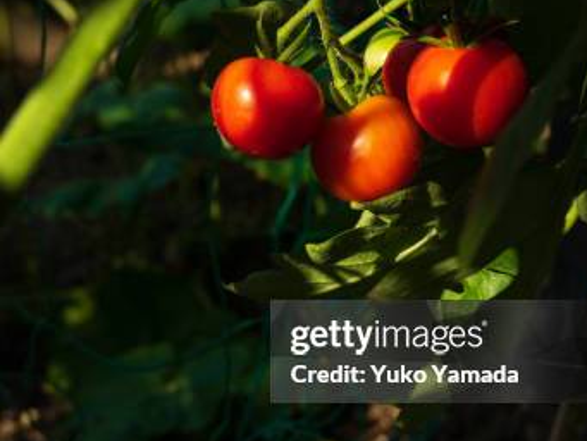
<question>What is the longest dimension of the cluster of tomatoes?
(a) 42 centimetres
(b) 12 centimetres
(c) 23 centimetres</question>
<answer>b</answer>
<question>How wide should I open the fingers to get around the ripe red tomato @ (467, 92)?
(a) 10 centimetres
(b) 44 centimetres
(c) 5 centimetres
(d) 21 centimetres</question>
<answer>c</answer>
